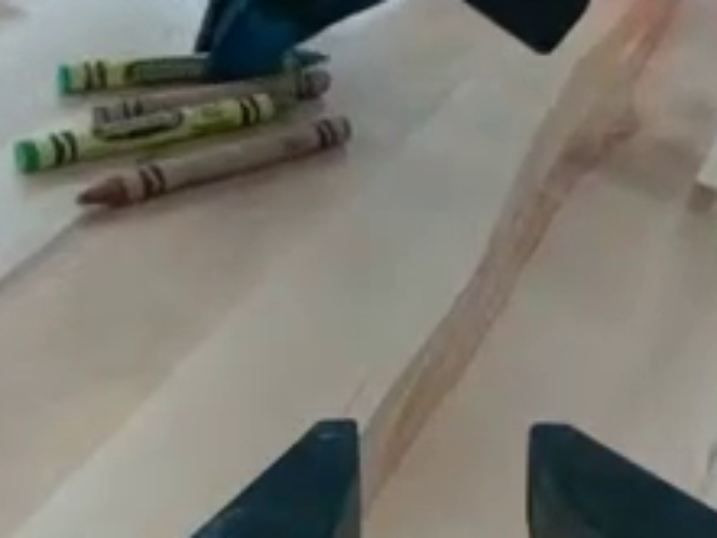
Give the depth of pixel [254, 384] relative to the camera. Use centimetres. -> I'd estimate 24.5 centimetres.
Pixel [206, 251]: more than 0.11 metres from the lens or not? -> Yes.
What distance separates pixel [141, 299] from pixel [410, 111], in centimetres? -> Roughly 13.2 centimetres in a straight line.
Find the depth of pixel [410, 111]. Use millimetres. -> It's 353 millimetres away.
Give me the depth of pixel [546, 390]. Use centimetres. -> Close to 26.3 centimetres.
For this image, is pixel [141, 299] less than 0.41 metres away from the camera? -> Yes.
